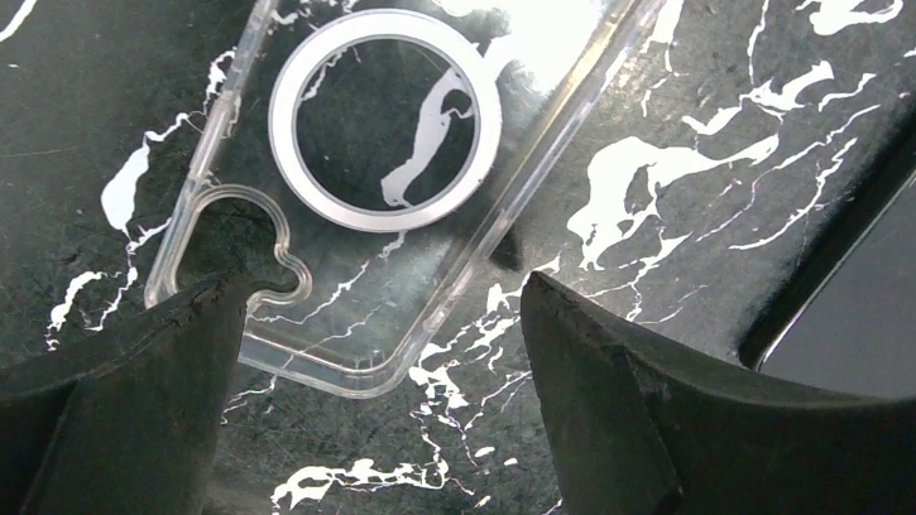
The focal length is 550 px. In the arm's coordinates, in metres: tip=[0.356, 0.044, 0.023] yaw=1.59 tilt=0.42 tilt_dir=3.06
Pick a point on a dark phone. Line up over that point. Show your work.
Dark phone: at (839, 337)
Where the gripper would land: (380, 272)
Error right in the picture ~ 0.139 m
Error up in the picture ~ -0.023 m
Picture right, in the arm's axes = (cos(yaw), sin(yaw)) = (cos(1.59), sin(1.59)) = (-0.019, 1.000)
Picture up, in the arm's axes = (-sin(yaw), cos(yaw)) = (-1.000, -0.019)
Move = error right * picture right + error up * picture up = 0.139 * (-0.019, 1.000) + (-0.023) * (-1.000, -0.019) = (0.020, 0.139) m
Target = tip + move = (0.356, 0.044) + (0.020, 0.139) = (0.376, 0.183) m
Distance to move = sqrt(0.020**2 + 0.139**2) = 0.140 m
Lined up already (within 0.02 m)? 0.140 >= 0.02, so no
